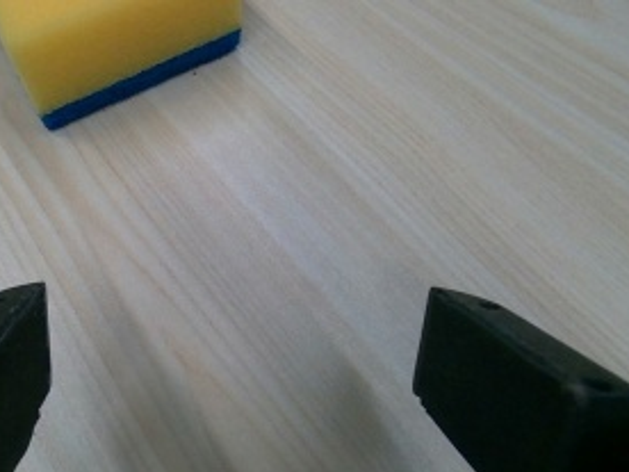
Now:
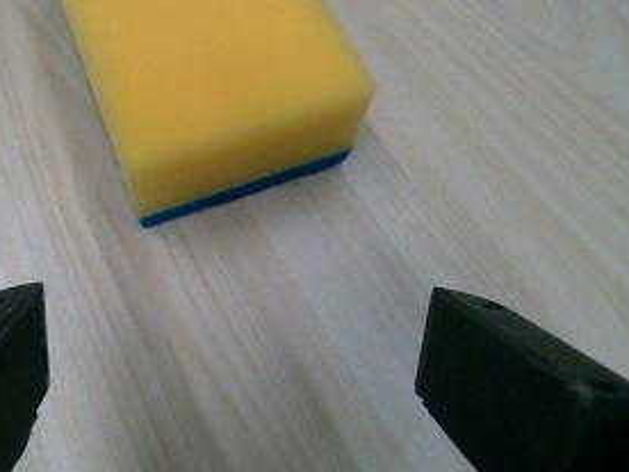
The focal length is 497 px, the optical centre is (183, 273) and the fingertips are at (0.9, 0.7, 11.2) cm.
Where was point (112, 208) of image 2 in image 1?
[19, 120]
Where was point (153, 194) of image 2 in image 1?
[46, 83]
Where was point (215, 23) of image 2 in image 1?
out of view
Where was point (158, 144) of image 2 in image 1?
[36, 20]
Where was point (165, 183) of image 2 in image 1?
[54, 67]
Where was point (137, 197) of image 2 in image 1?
[31, 87]
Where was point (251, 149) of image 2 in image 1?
[134, 23]
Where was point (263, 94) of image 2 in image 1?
out of view
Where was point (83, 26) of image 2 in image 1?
out of view
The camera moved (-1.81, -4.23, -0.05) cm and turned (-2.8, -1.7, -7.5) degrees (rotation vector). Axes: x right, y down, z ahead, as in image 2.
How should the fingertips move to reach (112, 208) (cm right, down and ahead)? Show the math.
Match in image 1: (19, 120)
Lens distortion: small
With the camera's turn undone = (19, 120) rotated by (2.8, 1.7, 7.5) degrees = (56, 75)
Disparity in y = 75 - 208 = -133 px
Pixels from centre = 75 - 273 = -198 px
Depth = (focal length × move down - pixels from centre × move ahead) / disparity = (497 × (-4.23) - (-198) × (-0.05)) / (-133) = (-2102.31 - 9.9) / (-133) = -2112.21 / (-133) = 15.9 cm
Right of the camera = (x - centre x) × depth / focal length = (112 - 183) × 15.9 / 497 = -2.3 cm
Down from the camera = (y - centre y) × depth / focal length = (208 - 273) × 15.9 / 497 = -2.1 cm
Offset = (right, down, depth) - fingertips = (-2.3, -2.1, 15.9) - (0.9, 0.7, 11.2) = (-3.2, -2.8, 4.7) cm
Between the fingers? no
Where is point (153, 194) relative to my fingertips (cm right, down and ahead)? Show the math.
Match in image 1: (46, 83)
Lens distortion: small
With the camera's turn undone = (46, 83) rotated by (2.8, 1.7, 7.5) degrees = (87, 40)
Disparity in y = 40 - 194 = -154 px
Pixels from centre = 40 - 273 = -233 px
Depth = (focal length × move down - pixels from centre × move ahead) / disparity = (497 × (-4.23) - (-233) × (-0.05)) / (-154) = (-2102.31 - 11.65) / (-154) = -2113.96 / (-154) = 13.7 cm
Right of the camera = (x - centre x) × depth / focal length = (153 - 183) × 13.7 / 497 = -0.8 cm
Down from the camera = (y - centre y) × depth / focal length = (194 - 273) × 13.7 / 497 = -2.2 cm
Offset = (right, down, depth) - fingertips = (-0.8, -2.2, 13.7) - (0.9, 0.7, 11.2) = (-1.7, -2.9, 2.5) cm
Between the fingers? no
